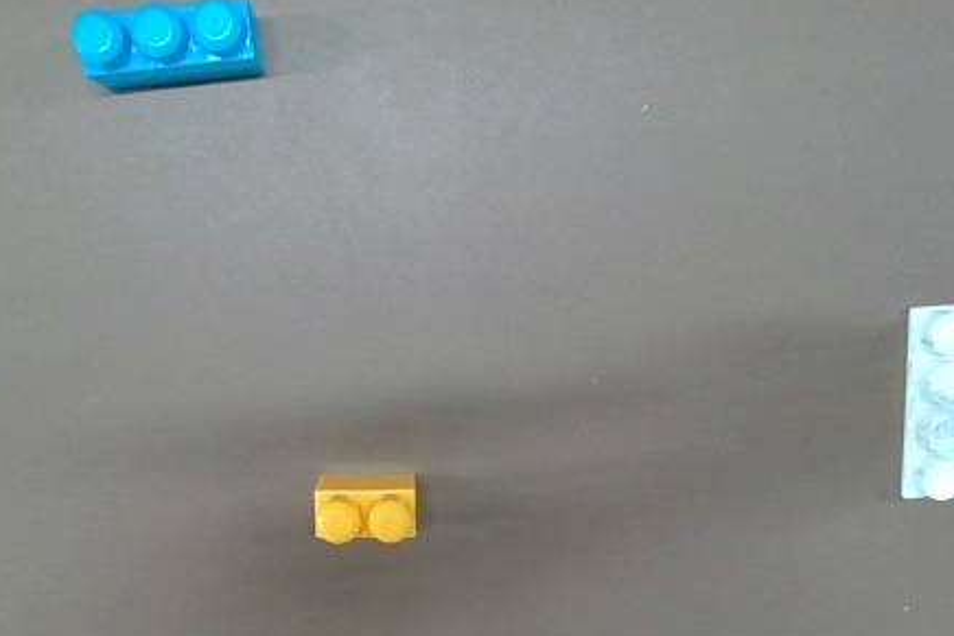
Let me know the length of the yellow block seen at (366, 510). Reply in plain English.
Best guess, 5.9 cm.

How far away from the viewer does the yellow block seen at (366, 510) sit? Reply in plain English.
Close to 51.7 cm.

